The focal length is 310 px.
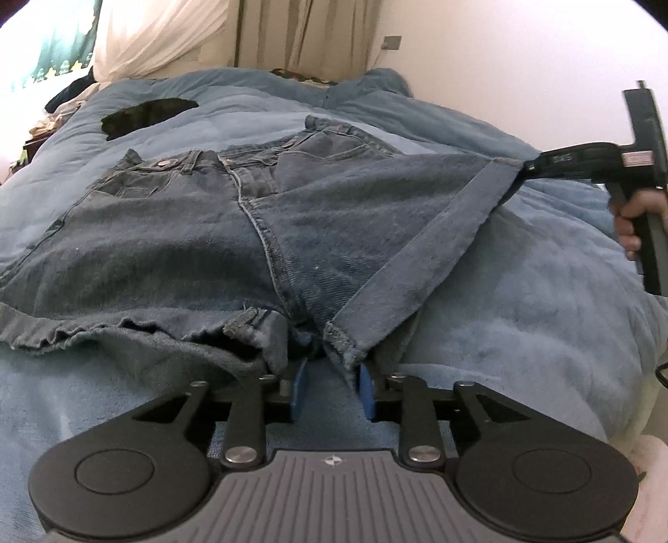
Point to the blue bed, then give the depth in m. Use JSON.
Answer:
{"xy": [522, 318], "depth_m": 0.190}

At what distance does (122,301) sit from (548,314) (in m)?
0.30

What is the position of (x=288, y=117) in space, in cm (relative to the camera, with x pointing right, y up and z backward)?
(-10.3, 36.8, -57.4)

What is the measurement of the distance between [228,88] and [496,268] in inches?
50.44

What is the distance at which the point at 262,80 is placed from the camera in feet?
3.92

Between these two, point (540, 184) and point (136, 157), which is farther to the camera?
point (540, 184)

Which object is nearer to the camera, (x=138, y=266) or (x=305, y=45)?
(x=138, y=266)

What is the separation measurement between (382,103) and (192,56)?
3.679 feet

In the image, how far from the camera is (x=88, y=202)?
23.3cm

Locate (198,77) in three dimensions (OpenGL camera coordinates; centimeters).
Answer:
(-63.9, 98.9, -106.9)

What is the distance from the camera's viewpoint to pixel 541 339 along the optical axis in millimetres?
176

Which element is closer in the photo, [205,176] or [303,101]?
[205,176]

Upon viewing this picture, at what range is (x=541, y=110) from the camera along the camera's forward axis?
74.0 cm

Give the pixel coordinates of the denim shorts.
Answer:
(251, 234)

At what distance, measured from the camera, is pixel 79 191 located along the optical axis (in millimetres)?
327

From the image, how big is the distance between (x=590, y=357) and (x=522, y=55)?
3.781 feet

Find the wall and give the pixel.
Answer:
[522,54]

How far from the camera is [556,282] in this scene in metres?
0.21

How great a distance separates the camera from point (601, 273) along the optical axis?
22.8cm

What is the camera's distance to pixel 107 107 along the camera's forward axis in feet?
2.75
